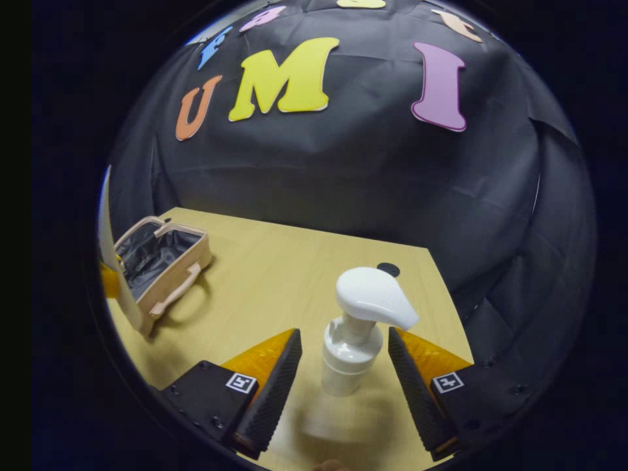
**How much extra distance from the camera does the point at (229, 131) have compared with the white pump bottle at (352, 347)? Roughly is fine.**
About 47 centimeters

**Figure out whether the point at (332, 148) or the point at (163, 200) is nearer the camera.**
The point at (332, 148)

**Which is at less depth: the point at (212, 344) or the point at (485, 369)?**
The point at (485, 369)

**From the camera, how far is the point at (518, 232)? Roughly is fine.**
About 49 centimeters

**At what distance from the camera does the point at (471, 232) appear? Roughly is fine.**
About 55 centimeters

